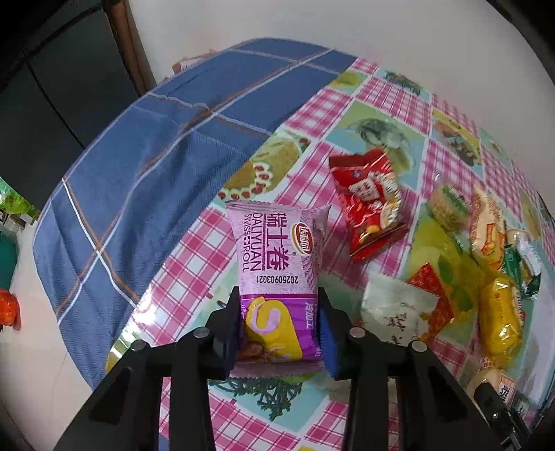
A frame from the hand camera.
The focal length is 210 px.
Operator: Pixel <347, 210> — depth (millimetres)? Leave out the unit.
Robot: 158
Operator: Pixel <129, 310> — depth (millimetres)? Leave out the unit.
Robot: 141
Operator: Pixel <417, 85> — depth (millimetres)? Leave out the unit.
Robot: 271
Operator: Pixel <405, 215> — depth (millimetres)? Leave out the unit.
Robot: 174
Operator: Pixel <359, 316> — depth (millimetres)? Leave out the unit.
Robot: 142
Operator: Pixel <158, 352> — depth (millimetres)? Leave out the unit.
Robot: 66
